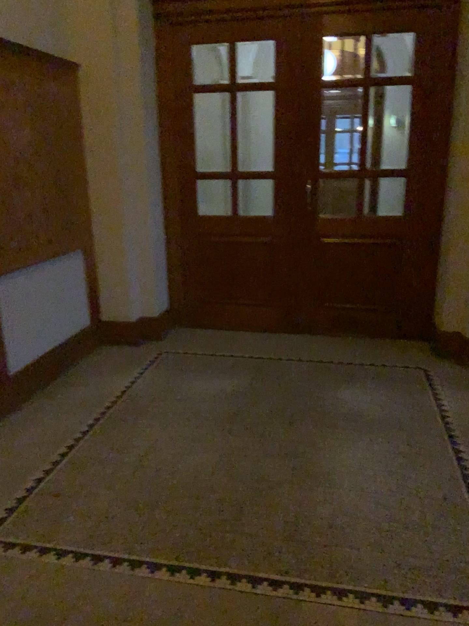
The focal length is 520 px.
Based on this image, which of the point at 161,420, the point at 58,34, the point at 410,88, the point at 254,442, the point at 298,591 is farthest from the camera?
the point at 410,88

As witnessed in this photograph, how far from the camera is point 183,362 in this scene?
163 inches

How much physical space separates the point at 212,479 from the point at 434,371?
2.09m

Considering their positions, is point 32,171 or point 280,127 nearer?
point 32,171

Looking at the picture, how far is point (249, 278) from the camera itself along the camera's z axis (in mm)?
4789

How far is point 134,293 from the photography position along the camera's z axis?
453 centimetres

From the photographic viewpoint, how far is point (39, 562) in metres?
2.08

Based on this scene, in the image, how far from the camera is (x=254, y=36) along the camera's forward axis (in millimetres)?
4227

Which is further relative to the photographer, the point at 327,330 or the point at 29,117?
the point at 327,330

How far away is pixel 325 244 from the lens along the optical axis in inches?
180

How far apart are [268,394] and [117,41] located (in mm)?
2873

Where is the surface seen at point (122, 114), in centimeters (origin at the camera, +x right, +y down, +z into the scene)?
(-87, -150, 411)

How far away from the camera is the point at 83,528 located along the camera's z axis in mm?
2270

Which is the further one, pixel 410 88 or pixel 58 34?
pixel 410 88

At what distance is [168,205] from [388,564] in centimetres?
346

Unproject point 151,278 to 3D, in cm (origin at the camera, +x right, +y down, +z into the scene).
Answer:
(-72, -24, 461)

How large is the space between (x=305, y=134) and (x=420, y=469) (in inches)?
111

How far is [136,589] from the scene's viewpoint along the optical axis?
6.38 ft

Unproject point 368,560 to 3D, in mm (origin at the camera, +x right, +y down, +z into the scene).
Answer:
(535, 1003, 2066)

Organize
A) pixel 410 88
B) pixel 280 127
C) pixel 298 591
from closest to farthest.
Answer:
pixel 298 591 < pixel 410 88 < pixel 280 127

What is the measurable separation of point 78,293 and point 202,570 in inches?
104

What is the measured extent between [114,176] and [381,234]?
7.44ft

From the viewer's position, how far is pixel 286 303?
4.77m
